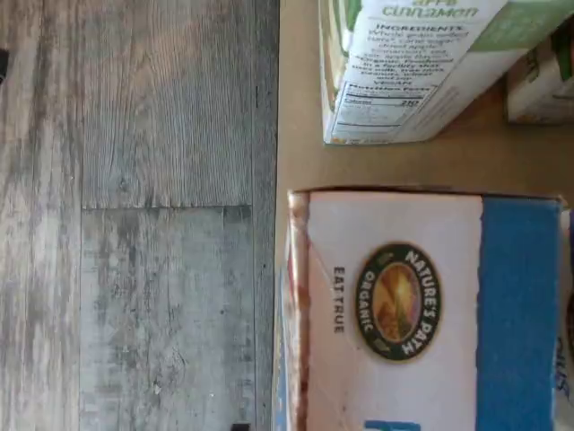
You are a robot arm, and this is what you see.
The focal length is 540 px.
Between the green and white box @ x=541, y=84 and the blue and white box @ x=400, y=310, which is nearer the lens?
the blue and white box
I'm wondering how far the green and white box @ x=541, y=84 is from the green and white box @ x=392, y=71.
4.9 inches
